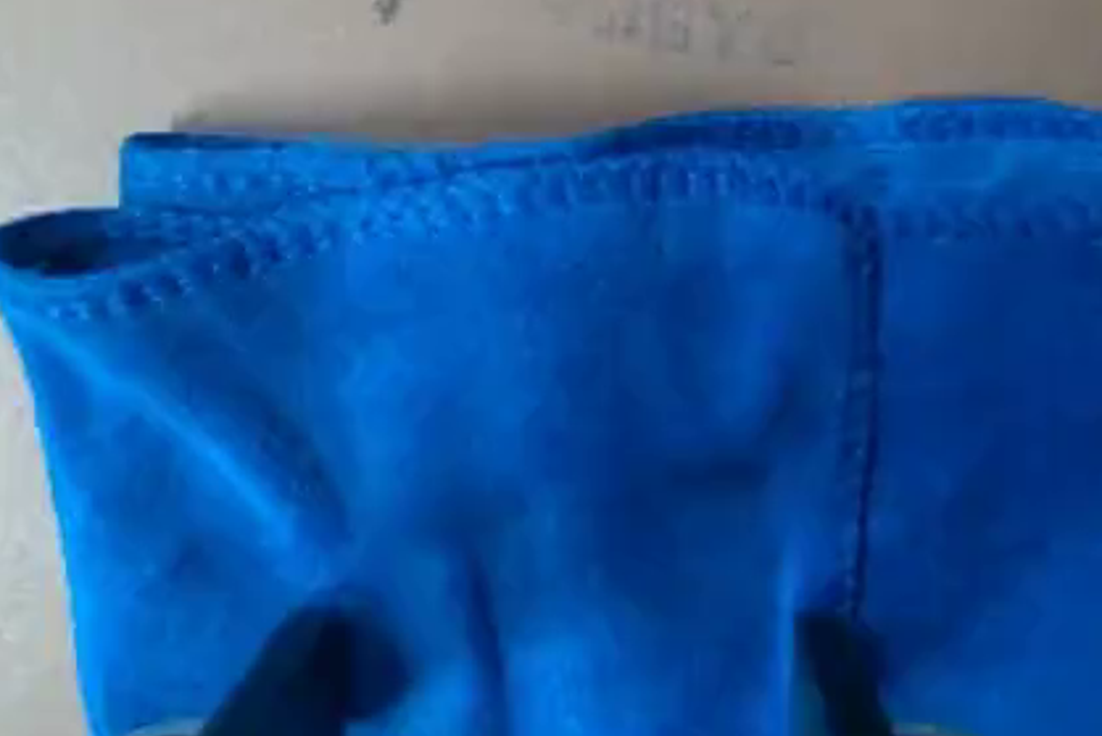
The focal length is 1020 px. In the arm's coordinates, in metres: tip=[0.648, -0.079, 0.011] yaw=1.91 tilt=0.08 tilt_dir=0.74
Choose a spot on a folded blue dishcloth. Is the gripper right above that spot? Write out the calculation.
Folded blue dishcloth: at (628, 386)
Spot straight below the gripper: (572, 641)
Gap right in the picture ≈ 0.008 m
Gap up in the picture ≈ 0.044 m
Picture right, in the arm's axes = (cos(yaw), sin(yaw)) = (cos(1.91), sin(1.91)) = (-0.333, 0.943)
Picture up, in the arm's axes = (-sin(yaw), cos(yaw)) = (-0.943, -0.333)
Move = gap right × picture right + gap up × picture up = 0.008 × (-0.333, 0.943) + 0.044 × (-0.943, -0.333) = (-0.044, -0.007) m
Target = tip + move = (0.648, -0.079) + (-0.044, -0.007) = (0.604, -0.086) m
Length of the move = √((-0.044)² + (-0.007)²) = 0.045 m
Lined up (within 0.02 m)? 0.045 ≥ 0.02, so no
